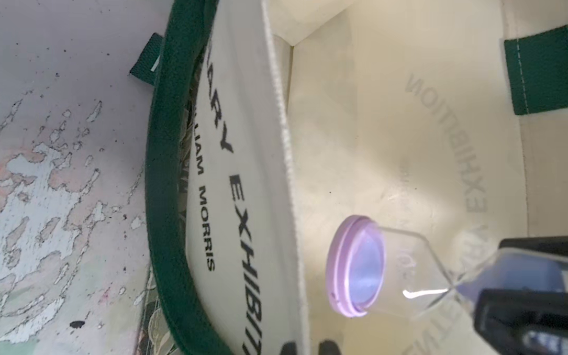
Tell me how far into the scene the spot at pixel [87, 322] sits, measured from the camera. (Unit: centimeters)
The spot at pixel [87, 322] sits about 25.3 cm away.
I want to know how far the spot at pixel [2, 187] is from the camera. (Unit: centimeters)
23.3 cm.
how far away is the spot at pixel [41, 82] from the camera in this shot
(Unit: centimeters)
I'd say 24.2 cm.
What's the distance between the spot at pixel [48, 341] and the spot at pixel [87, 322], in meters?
~0.021 m
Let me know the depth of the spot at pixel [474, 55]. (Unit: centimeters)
The camera is 19.0 cm from the spot at pixel [474, 55].
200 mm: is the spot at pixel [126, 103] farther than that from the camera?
Yes.
